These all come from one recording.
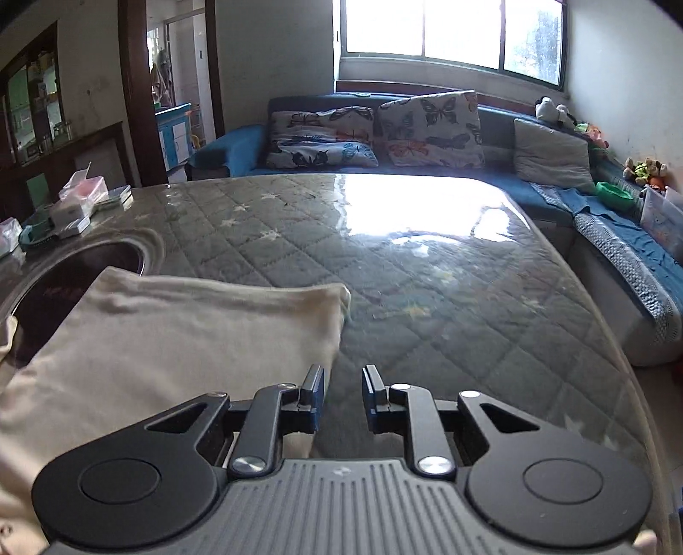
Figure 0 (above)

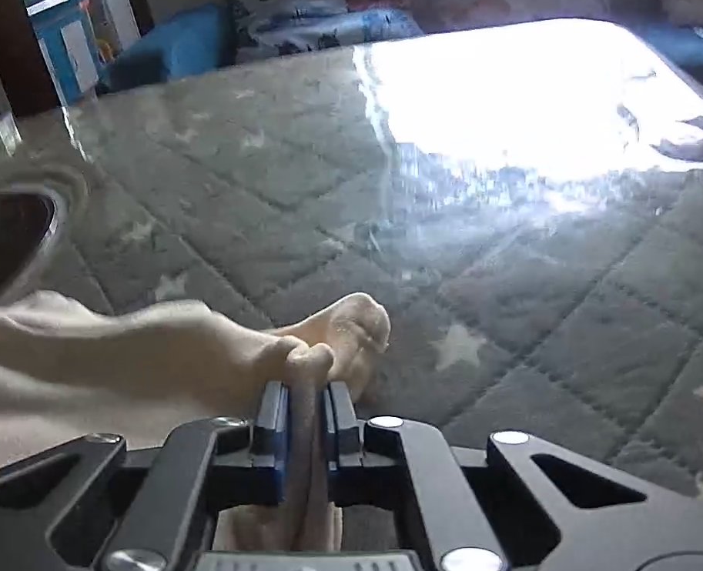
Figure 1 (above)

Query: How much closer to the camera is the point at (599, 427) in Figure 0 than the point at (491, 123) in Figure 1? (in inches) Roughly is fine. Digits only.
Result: 8
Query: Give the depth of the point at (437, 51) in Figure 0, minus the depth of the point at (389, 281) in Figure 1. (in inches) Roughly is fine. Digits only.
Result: 69
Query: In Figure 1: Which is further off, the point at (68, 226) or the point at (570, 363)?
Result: point at (68, 226)
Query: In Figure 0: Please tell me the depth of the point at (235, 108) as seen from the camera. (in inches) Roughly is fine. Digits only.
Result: 71
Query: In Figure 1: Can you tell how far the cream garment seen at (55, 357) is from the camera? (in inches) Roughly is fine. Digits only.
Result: 7
